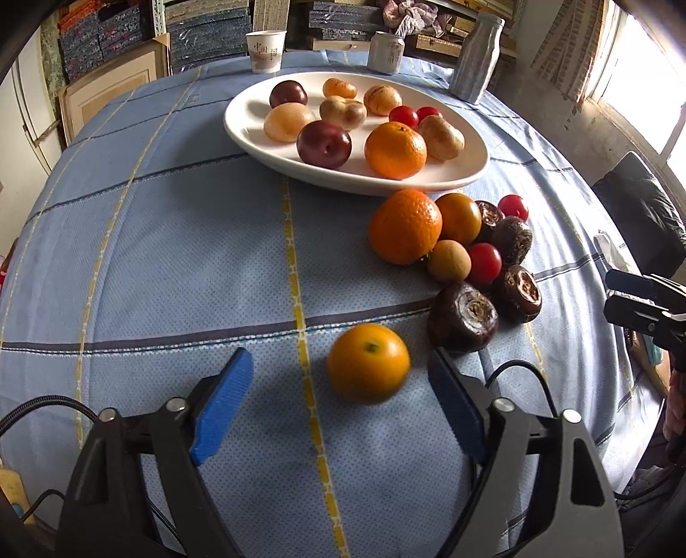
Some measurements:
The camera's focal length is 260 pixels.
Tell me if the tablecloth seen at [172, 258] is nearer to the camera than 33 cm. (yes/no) yes
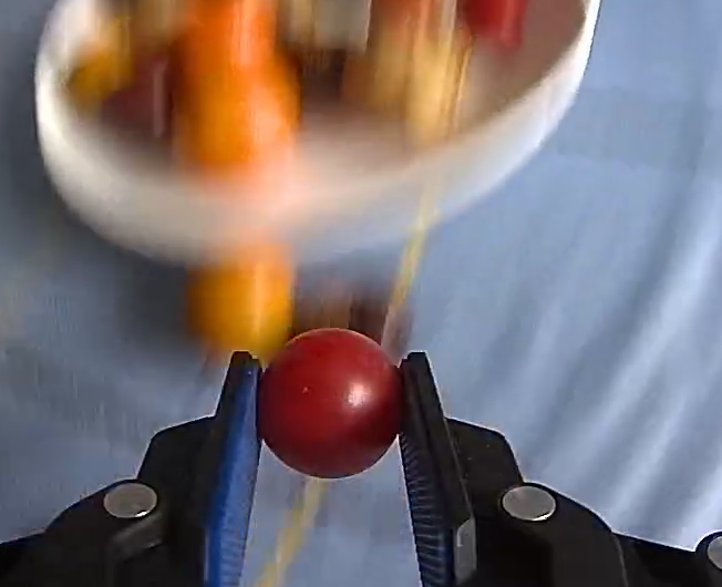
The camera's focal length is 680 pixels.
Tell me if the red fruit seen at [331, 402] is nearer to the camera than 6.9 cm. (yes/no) no
